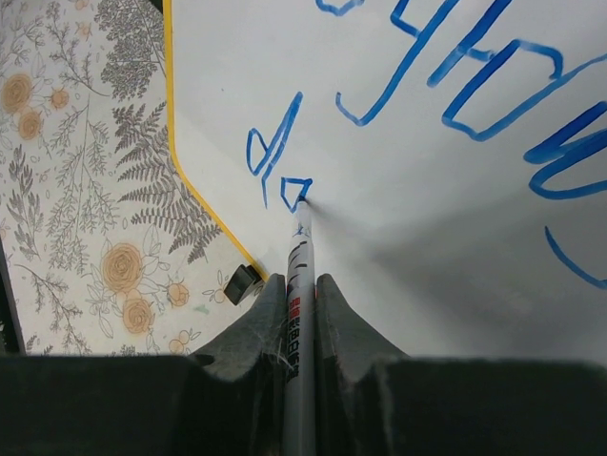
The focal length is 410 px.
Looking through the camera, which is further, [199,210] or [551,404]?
[199,210]

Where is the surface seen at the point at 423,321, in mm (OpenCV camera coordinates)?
(51, 40, 173)

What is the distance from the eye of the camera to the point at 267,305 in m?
0.107

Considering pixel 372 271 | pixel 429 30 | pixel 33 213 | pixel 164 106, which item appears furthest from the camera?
pixel 33 213

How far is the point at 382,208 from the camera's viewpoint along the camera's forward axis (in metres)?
0.161

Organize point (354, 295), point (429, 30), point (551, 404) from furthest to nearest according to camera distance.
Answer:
point (354, 295)
point (429, 30)
point (551, 404)

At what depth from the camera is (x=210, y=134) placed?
9.32 inches

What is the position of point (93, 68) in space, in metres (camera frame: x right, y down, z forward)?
(-0.188, -0.143, 0.369)

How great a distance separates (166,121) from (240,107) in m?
0.160

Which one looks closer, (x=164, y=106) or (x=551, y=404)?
(x=551, y=404)

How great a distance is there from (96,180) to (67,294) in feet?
0.323

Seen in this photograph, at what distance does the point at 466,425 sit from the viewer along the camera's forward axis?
29 millimetres

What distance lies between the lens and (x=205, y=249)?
31.1 centimetres

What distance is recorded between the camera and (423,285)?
0.163m

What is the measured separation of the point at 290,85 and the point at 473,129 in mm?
81

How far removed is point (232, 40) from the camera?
0.184 meters

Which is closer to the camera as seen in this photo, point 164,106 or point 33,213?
point 164,106

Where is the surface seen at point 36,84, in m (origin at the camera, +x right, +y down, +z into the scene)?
(-0.252, -0.135, 0.387)

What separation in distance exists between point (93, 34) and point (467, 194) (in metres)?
0.382

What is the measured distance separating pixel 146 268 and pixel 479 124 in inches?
10.90

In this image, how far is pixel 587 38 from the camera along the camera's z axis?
3.56 inches

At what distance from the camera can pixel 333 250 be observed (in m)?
0.199

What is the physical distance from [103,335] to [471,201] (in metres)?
0.305
